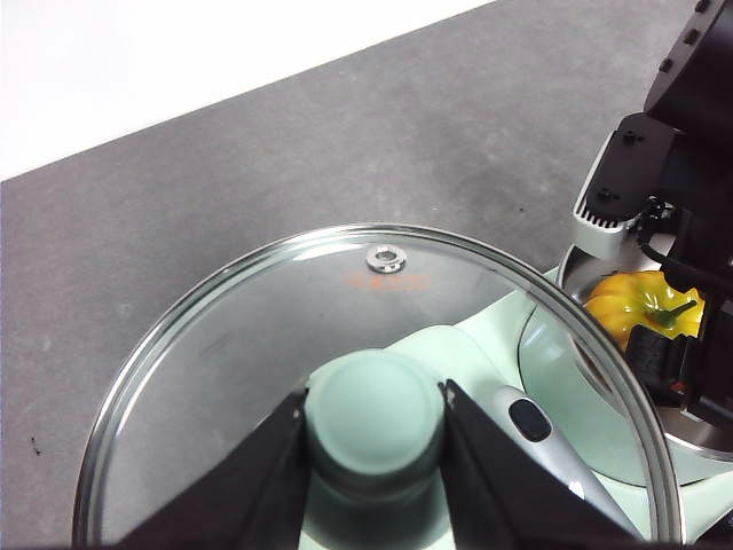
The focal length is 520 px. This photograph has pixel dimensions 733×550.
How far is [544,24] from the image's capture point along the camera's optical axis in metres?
0.67

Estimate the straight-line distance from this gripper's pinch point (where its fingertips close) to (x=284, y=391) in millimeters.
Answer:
46

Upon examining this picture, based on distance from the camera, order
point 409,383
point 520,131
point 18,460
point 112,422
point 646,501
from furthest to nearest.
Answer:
point 520,131 > point 18,460 > point 646,501 > point 112,422 > point 409,383

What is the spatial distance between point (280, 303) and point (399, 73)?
51.5 cm

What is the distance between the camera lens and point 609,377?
0.502ft

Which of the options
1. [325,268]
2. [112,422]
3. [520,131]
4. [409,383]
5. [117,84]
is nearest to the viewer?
[409,383]

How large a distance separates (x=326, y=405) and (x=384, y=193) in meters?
0.43

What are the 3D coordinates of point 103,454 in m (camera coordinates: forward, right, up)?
(0.139, -0.072, -0.048)

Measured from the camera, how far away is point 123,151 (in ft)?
1.76

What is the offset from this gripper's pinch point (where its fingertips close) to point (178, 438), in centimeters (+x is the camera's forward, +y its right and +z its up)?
(2.1, -5.5, -1.5)

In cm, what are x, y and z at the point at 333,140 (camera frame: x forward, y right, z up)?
(55.6, -4.4, 14.5)

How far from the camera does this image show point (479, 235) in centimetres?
49.4

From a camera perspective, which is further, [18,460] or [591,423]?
[18,460]

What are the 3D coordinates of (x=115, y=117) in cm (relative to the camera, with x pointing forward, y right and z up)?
(52.3, -26.0, 15.8)

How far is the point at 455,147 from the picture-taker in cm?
55.4

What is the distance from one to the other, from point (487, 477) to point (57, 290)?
0.47 meters

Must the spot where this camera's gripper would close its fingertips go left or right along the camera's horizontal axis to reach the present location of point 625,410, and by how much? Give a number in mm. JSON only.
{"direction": "right", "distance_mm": 70}

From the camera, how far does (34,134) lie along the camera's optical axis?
48.9cm

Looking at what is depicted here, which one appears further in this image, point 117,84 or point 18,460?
point 117,84

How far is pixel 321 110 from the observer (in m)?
0.58

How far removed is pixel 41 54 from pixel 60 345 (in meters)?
0.24

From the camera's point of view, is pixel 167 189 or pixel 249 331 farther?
pixel 167 189

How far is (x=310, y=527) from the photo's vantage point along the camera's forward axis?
10.9cm

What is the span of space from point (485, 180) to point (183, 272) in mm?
305

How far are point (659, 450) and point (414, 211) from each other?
1.263ft

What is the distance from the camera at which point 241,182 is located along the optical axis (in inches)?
20.52

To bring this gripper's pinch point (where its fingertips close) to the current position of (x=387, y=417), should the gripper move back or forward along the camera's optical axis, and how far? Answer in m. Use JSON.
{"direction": "back", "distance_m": 0.021}
